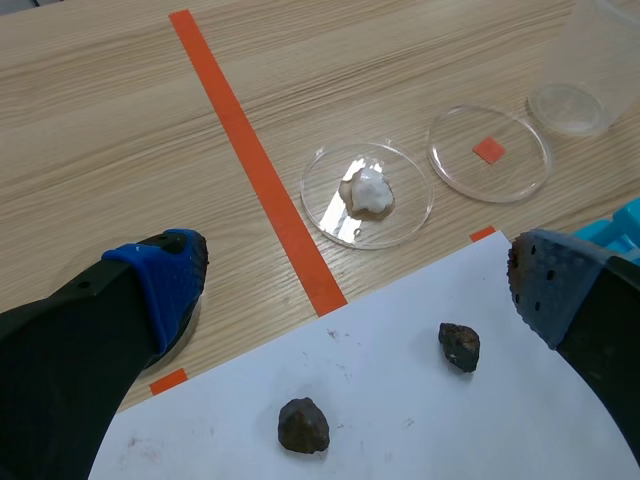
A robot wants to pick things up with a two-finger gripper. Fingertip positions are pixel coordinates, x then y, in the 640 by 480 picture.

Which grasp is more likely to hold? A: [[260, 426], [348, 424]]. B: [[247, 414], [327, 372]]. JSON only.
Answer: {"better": "A", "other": "slips"}

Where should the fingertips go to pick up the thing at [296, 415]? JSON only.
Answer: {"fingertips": [[258, 448], [343, 406]]}

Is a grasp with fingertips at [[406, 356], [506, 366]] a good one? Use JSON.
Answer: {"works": true}

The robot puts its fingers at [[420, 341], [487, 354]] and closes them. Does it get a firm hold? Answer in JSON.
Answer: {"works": true}

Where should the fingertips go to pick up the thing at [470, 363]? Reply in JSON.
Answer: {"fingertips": [[417, 346], [489, 351]]}

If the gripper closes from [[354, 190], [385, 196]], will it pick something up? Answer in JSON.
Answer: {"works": false, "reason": "too_narrow"}

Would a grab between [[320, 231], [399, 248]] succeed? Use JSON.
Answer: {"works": false, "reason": "misses"}

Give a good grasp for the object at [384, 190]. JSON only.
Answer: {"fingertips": [[333, 185], [407, 201]]}

